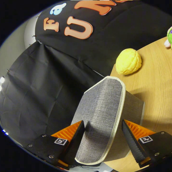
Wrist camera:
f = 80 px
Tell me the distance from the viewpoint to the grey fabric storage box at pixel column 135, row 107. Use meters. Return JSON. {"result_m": 0.180}
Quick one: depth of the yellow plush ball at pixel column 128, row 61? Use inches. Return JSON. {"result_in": 12.4}
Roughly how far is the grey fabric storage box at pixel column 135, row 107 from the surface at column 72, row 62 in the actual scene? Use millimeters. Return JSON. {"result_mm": 930}
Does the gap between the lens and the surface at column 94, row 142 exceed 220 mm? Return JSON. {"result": false}
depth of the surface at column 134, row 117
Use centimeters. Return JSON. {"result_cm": 16.9}
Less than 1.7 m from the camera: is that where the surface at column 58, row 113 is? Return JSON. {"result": true}
